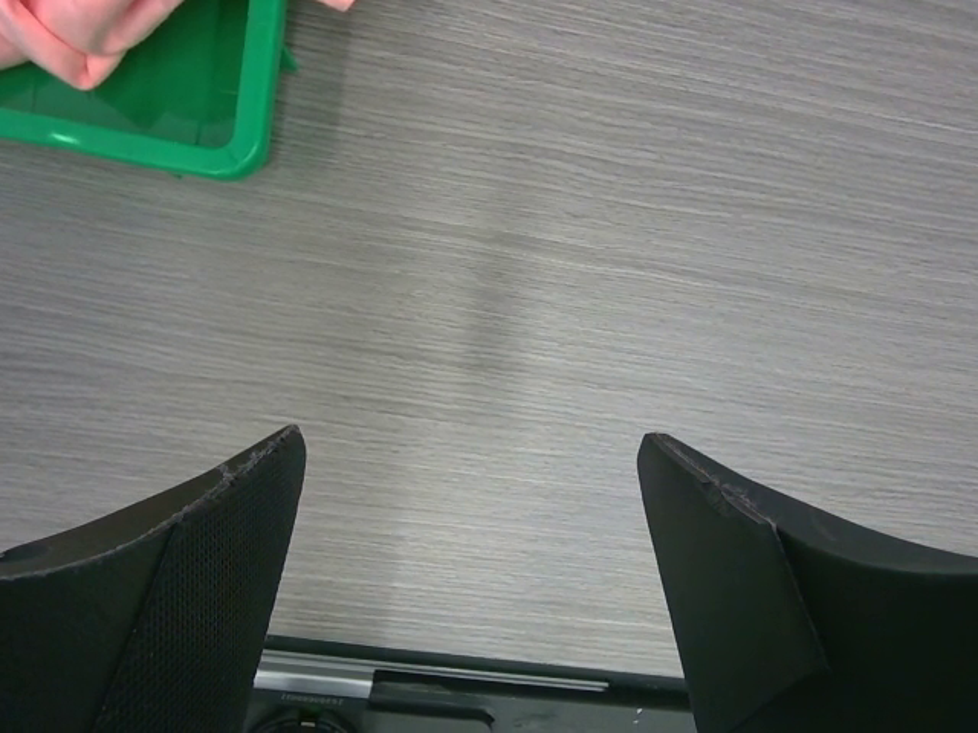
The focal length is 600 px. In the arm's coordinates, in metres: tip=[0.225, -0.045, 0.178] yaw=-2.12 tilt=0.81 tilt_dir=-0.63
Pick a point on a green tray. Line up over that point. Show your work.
Green tray: pixel (185, 106)
Going straight down, the gripper lands at: (452, 383)
Gap right in the picture ~ -0.128 m
Gap up in the picture ~ 0.137 m
Picture right, in the arm's axes = (cos(yaw), sin(yaw)) = (cos(-2.12), sin(-2.12)) = (-0.522, -0.853)
Picture up, in the arm's axes = (-sin(yaw), cos(yaw)) = (0.853, -0.522)
Move = gap right * picture right + gap up * picture up = -0.128 * (-0.522, -0.853) + 0.137 * (0.853, -0.522) = (0.184, 0.038) m
Goal = tip + move = (0.225, -0.045) + (0.184, 0.038) = (0.409, -0.007) m
Length of the move = sqrt(0.184**2 + 0.038**2) = 0.188 m
Already lined up (within 0.02 m)? 0.188 >= 0.02, so no
